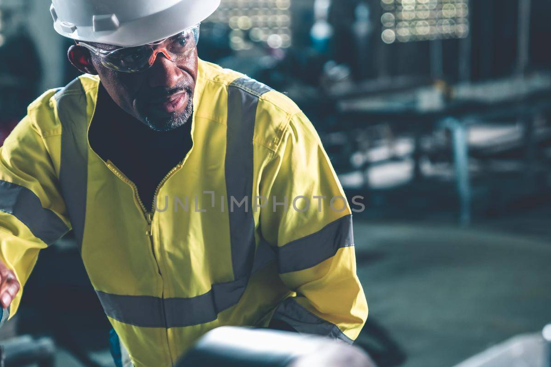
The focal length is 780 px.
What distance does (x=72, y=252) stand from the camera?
363 centimetres

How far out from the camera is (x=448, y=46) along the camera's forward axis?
13.3 meters

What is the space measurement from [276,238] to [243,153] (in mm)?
162

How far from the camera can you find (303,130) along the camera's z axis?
135 cm

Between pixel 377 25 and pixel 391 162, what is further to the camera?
pixel 377 25

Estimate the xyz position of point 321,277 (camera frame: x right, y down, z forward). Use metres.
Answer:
(0.08, 0.16, 1.33)

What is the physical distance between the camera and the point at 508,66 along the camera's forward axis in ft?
44.2

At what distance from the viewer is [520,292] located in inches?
173

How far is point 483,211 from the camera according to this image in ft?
20.9

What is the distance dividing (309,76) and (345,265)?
538cm

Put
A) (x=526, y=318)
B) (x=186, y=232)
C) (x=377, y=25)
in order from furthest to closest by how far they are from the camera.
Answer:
(x=377, y=25), (x=526, y=318), (x=186, y=232)

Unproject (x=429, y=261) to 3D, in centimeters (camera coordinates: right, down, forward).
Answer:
(99, 50, 506)

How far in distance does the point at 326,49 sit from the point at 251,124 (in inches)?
317

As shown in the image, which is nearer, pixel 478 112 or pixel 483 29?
pixel 478 112

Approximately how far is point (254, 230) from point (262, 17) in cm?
937

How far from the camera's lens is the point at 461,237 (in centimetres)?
559

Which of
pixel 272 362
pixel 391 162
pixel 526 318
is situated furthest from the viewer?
pixel 391 162

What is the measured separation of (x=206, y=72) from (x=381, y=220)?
16.4 ft

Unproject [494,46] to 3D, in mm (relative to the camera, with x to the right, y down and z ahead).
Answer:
(3685, -2310, 13356)

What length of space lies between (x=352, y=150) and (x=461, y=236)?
1112mm

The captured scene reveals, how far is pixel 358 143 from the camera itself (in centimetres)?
703

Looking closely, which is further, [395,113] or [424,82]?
[424,82]

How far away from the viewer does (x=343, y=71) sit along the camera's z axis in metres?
7.59
